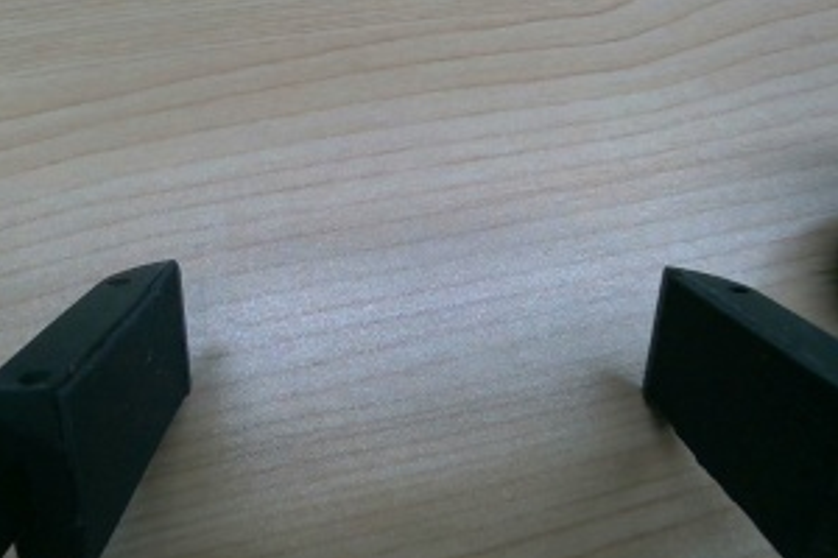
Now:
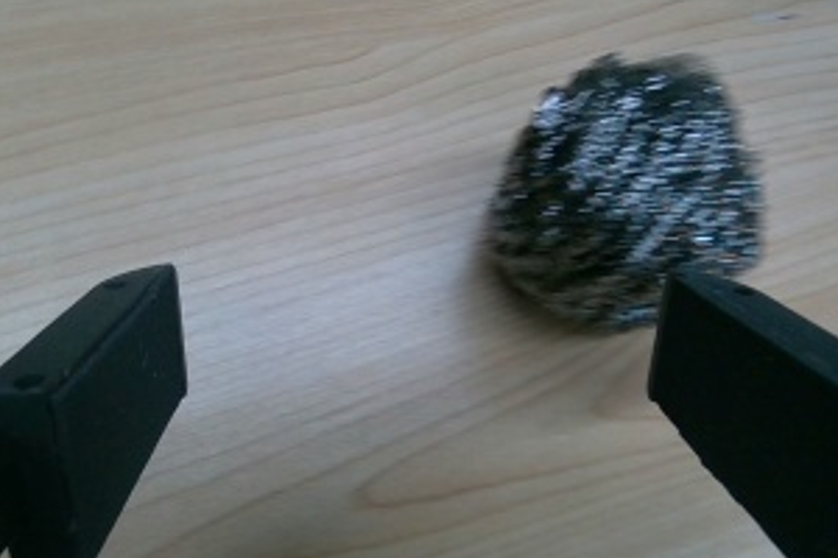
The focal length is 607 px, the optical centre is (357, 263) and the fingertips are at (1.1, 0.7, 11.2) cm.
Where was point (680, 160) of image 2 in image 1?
out of view
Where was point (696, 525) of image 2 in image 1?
out of view
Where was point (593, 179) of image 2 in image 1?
out of view
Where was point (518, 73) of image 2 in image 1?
[833, 42]
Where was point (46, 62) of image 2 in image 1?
out of view
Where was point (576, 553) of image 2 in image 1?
out of view
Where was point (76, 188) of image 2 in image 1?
[257, 154]
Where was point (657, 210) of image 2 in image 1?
out of view
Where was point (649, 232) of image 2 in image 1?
out of view
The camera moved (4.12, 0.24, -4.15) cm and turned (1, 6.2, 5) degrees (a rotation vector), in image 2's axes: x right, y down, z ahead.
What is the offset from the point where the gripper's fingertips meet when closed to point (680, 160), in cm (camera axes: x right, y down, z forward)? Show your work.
Same point in image 1: out of view, so can't triangulate
Depth by eye ≈ 12.1 cm
Right of the camera = (x - centre x) × depth / focal length = (680 - 357) × 12.1 / 607 = 6.4 cm
Down from the camera = (y - centre y) × depth / focal length = (160 - 263) × 12.1 / 607 = -2.1 cm
Offset = (right, down, depth) - fingertips = (6.4, -2.1, 12.1) - (1.1, 0.7, 11.2) = (5.3, -2.8, 0.9) cm
Would the fingertips close on that exact spot? no
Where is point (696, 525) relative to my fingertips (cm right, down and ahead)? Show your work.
Same point in image 1: out of view, so can't triangulate
Depth by eye ≈ 13.3 cm
Right of the camera = (x - centre x) × depth / focal length = (696 - 357) × 13.3 / 607 = 7.4 cm
Down from the camera = (y - centre y) × depth / focal length = (525 - 263) × 13.3 / 607 = 5.7 cm
Offset = (right, down, depth) - fingertips = (7.4, 5.7, 13.3) - (1.1, 0.7, 11.2) = (6.3, 5.0, 2.1) cm
Would the fingertips close on that exact spot? no
